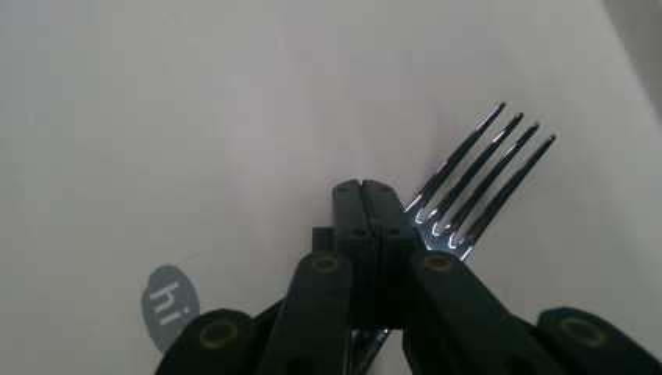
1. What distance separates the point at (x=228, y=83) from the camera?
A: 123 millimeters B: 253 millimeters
A: 123 millimeters
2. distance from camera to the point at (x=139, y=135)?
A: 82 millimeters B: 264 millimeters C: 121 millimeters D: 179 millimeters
C: 121 millimeters
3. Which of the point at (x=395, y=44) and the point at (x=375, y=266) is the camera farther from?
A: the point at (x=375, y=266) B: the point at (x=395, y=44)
B: the point at (x=395, y=44)
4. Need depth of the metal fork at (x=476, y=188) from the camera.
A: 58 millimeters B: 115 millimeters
B: 115 millimeters
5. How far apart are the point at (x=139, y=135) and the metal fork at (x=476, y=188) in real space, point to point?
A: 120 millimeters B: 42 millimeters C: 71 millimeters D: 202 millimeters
A: 120 millimeters
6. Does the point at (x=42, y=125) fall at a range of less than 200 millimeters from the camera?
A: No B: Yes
B: Yes
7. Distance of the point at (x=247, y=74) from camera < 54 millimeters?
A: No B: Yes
A: No
